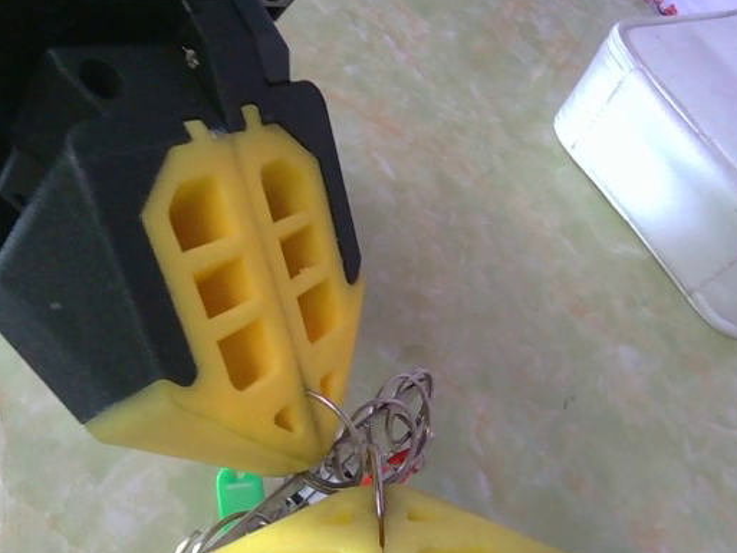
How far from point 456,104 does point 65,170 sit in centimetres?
44.9

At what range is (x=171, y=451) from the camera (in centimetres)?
9.7

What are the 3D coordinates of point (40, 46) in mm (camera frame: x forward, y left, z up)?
(78, 45, 32)

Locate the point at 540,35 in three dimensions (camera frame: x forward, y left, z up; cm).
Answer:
(58.6, -17.9, 25.1)

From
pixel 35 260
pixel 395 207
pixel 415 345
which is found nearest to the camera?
pixel 35 260

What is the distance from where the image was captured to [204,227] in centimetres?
9.0

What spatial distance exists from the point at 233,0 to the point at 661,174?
15.70 inches

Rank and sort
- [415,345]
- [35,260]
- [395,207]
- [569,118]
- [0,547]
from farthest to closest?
[569,118] > [395,207] > [415,345] > [0,547] > [35,260]

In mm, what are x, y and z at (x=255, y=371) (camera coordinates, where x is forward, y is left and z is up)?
(95, 19, -16)

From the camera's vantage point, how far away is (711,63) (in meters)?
0.442

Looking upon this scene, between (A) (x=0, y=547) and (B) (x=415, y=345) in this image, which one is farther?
(B) (x=415, y=345)

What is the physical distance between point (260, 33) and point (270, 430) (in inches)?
2.69

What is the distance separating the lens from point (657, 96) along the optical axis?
405 mm

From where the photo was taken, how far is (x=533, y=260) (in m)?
0.405

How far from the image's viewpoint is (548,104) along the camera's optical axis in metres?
0.519

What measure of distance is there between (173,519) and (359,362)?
12.7 cm

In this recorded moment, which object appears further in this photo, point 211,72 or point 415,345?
point 415,345

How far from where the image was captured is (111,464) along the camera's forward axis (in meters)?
0.262

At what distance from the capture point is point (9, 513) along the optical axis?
241 millimetres

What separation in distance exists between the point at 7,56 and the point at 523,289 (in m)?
0.351

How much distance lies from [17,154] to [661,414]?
0.382 m

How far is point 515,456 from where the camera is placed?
0.317 meters

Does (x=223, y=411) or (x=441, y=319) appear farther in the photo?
(x=441, y=319)
